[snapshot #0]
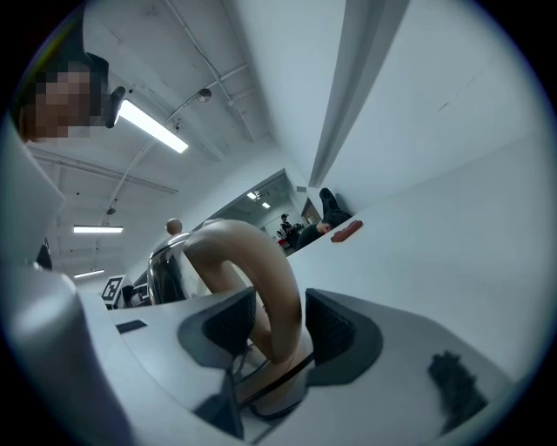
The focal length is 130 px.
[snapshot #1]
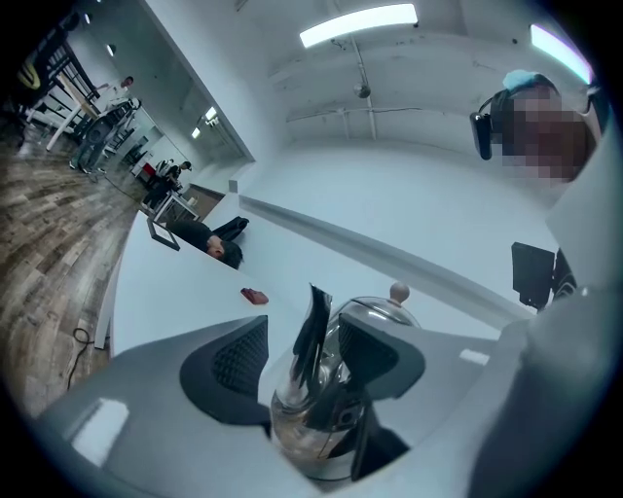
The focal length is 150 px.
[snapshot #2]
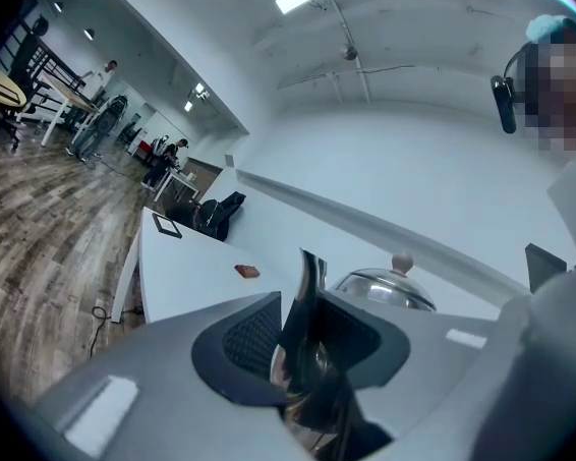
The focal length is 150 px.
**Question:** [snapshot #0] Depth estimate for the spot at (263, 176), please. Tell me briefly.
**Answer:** Depth: 2771 mm.

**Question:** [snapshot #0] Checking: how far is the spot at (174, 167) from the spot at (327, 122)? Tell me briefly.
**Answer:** Estimated: 3274 mm.

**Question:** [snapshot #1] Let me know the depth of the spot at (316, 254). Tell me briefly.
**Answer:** About 1356 mm.

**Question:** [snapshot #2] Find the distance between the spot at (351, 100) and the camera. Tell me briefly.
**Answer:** Around 1617 mm.

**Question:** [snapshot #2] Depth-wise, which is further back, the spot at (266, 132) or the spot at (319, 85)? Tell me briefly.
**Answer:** The spot at (266, 132) sits farther back.

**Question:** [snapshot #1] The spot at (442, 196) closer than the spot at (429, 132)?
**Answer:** yes

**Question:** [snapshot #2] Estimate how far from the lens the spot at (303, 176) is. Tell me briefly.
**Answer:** Somewhere near 1561 mm.

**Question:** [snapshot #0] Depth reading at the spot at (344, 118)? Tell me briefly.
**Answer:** Somewhere near 845 mm.

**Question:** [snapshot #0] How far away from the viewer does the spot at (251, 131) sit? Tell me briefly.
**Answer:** The spot at (251, 131) sits about 2470 mm away.

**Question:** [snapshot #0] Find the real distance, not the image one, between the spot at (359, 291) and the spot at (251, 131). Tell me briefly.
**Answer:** About 3159 mm, straight-line.

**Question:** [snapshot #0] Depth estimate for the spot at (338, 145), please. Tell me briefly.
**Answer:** Roughly 1154 mm.

